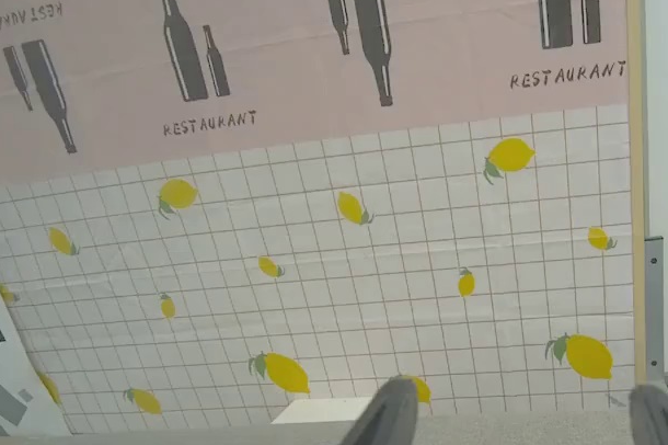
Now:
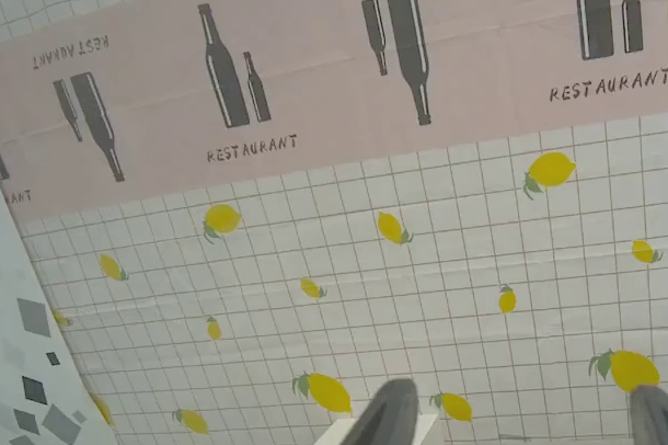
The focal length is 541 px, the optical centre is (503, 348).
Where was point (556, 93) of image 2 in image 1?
[517, 80]
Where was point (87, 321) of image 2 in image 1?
[34, 297]
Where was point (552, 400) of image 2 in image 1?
[509, 382]
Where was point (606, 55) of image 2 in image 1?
[565, 45]
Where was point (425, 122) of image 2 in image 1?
[386, 103]
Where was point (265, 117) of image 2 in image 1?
[224, 92]
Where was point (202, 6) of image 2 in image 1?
out of view
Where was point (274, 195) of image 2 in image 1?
[232, 172]
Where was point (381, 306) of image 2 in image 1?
[341, 286]
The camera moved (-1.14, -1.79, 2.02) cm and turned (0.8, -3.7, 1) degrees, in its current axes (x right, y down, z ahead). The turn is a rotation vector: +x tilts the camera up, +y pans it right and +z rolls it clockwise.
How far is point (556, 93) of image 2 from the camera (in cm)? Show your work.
In image 1: (517, 80)
Lens distortion: small
With the camera's turn undone = (517, 80) rotated by (-0.8, 3.7, -1) degrees = (547, 88)
Parallax in x = 547 - 556 = -9 px, too small to triangulate
Depth ≈ 79.7 cm
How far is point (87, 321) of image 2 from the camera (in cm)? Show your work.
In image 1: (34, 297)
Lens distortion: too large to triangulate
Depth ≈ 110.1 cm
